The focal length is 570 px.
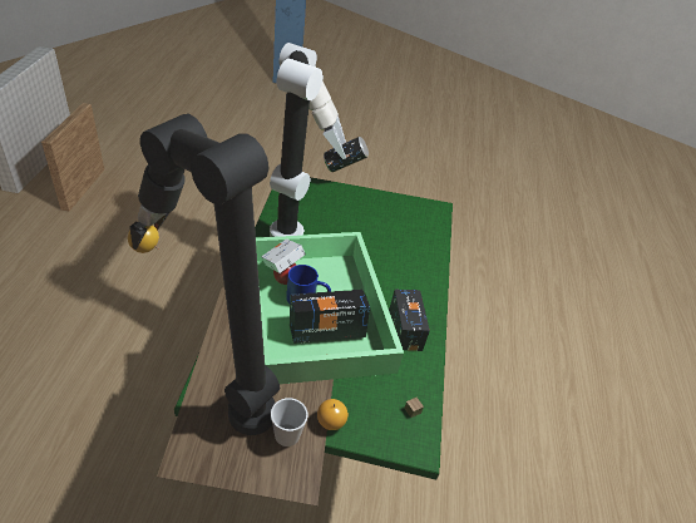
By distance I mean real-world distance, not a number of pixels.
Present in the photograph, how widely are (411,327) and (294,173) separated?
471mm

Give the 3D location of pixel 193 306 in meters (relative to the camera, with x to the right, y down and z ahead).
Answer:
(-0.591, 0.174, 2.132)

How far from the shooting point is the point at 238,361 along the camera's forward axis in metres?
1.008

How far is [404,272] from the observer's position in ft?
5.029

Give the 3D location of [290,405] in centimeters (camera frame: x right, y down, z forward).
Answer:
(-11.5, 28.6, 111.8)

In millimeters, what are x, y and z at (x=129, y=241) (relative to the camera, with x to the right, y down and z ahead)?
(-413, -38, 1045)

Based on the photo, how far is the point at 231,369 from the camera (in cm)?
123.4

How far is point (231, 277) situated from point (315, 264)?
640 mm

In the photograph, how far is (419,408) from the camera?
1.199m

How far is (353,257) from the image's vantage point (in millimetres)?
1546

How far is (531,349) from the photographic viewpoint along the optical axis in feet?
7.219

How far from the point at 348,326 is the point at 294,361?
6.93 inches

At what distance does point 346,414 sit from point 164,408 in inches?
35.52

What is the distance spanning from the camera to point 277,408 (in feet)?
3.629

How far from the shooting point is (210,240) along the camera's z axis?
95.13 inches

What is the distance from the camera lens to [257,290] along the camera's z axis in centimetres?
91.9

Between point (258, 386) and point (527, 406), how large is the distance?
1.253m
